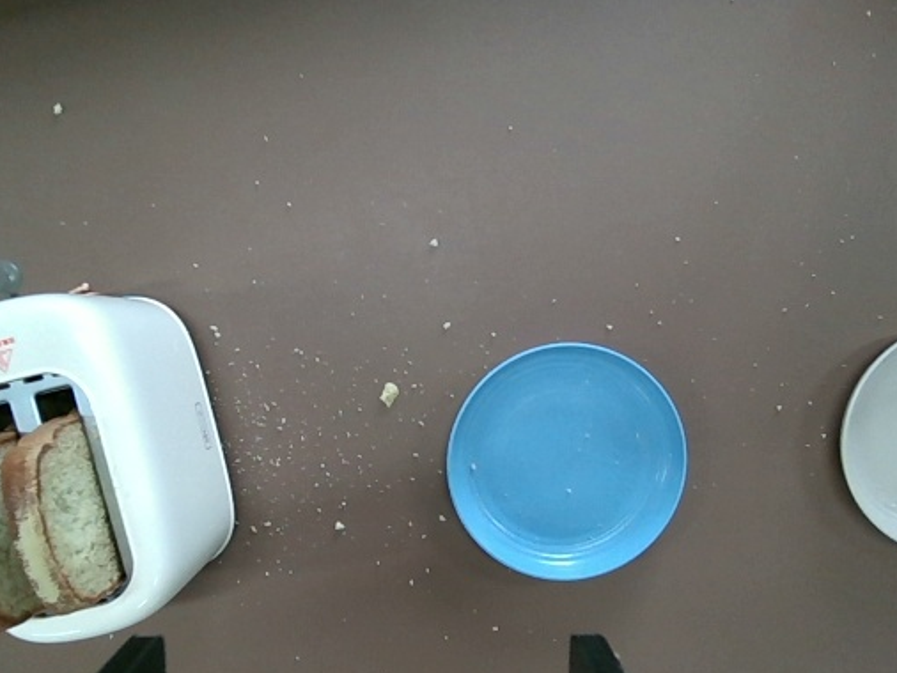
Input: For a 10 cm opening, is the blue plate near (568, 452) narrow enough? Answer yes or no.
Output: no
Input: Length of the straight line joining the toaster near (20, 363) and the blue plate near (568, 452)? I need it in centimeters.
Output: roughly 41.1 cm
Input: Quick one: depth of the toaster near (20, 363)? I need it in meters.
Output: 0.420 m, roughly.
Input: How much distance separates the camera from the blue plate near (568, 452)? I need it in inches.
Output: Somewhere near 22.8 in.
